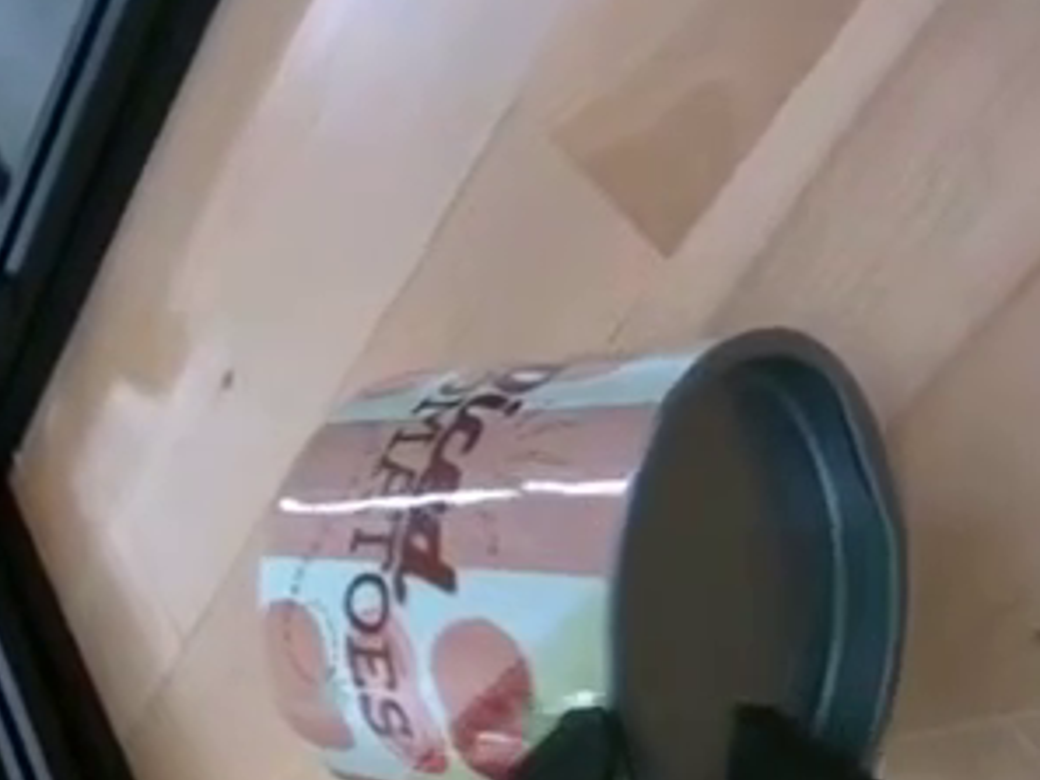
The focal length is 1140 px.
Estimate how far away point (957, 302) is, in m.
0.149
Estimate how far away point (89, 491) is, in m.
0.294
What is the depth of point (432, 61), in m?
0.212
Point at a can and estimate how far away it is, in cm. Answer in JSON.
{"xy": [593, 529], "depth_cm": 10.6}
